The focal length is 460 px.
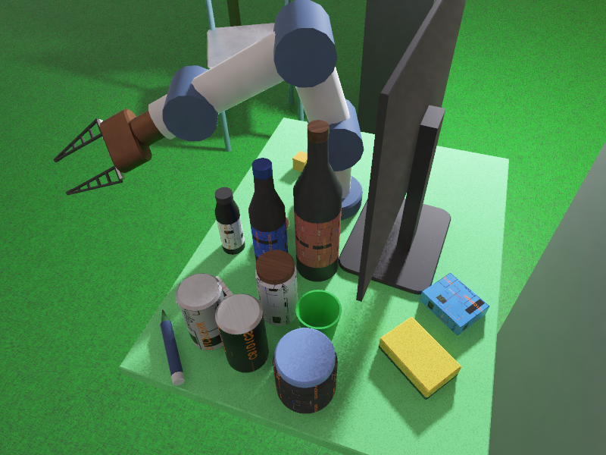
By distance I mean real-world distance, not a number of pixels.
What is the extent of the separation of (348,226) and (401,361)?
1.007 feet

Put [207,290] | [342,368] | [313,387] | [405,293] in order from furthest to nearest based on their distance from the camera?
1. [405,293]
2. [342,368]
3. [207,290]
4. [313,387]

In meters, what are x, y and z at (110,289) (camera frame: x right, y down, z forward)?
(-0.746, 0.239, 1.776)

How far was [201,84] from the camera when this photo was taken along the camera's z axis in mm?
766

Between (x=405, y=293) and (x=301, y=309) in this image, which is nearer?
(x=301, y=309)

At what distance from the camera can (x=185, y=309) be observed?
64.3 centimetres

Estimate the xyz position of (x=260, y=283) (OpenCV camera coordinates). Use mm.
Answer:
(-62, 83, 679)

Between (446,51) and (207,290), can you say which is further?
(446,51)

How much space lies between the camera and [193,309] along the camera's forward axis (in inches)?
25.18

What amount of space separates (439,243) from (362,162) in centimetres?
28.2

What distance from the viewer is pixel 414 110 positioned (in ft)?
1.867

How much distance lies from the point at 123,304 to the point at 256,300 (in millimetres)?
1255

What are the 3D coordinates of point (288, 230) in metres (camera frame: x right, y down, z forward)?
(-0.029, 0.005, 0.902)

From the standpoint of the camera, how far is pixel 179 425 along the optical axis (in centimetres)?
141.7

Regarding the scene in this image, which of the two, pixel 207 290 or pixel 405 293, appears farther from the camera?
pixel 405 293

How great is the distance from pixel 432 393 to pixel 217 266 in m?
0.425

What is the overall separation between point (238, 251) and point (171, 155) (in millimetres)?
1636

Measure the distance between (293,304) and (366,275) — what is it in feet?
0.586

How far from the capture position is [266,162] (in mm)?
681

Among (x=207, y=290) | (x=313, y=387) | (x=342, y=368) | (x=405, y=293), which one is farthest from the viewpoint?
(x=405, y=293)

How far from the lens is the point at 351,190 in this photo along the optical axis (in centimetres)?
92.4

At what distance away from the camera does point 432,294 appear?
2.497 feet

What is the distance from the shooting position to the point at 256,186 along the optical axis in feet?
2.283
